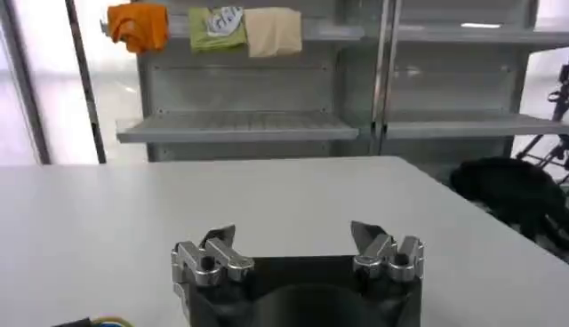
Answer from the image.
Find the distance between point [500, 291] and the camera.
Somewhere near 25.1 centimeters.

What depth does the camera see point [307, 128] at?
It's about 116.3 centimeters away.

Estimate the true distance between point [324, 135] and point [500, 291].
My estimate is 91.9 centimeters.

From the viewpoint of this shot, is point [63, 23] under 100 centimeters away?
No

